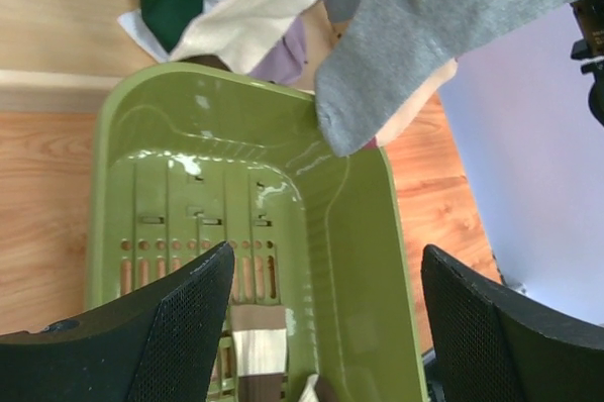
Measured at the fingertips, my distance to the grey sock at pixel x=429, y=9 is 210 mm.
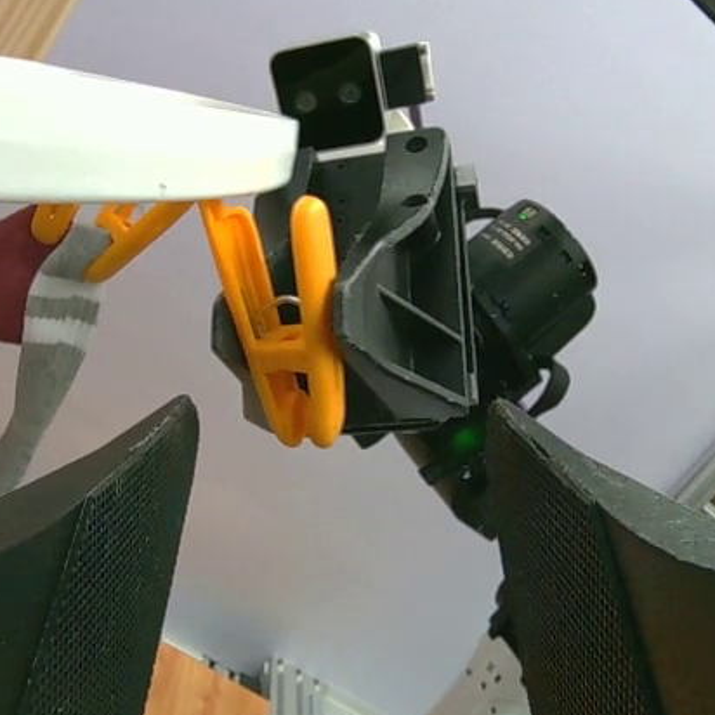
Measured at the fingertips, my distance to the orange clip at pixel x=282, y=351 is 20 mm.
